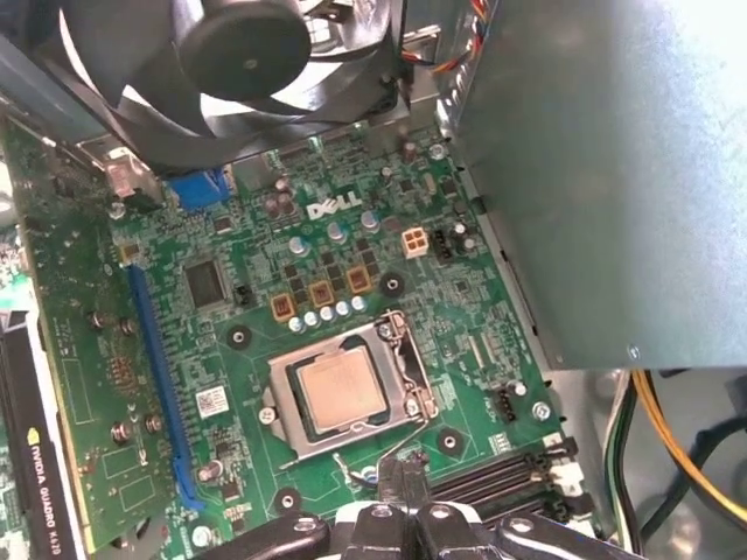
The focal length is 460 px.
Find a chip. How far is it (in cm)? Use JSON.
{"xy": [203, 277], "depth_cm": 21.9}
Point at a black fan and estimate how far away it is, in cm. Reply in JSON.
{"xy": [175, 49], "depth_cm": 12.8}
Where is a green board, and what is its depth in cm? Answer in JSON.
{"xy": [460, 314], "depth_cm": 21.8}
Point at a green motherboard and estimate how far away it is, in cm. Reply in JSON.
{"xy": [335, 294], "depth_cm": 21.9}
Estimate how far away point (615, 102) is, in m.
0.119
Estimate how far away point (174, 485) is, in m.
0.188
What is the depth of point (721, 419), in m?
0.219
